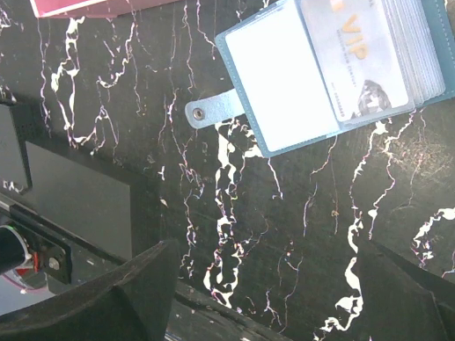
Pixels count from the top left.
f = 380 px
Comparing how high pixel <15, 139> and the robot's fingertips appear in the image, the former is higher.
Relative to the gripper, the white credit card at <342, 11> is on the right.
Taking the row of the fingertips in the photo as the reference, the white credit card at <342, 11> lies above it.
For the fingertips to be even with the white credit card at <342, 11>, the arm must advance 0.16 m.
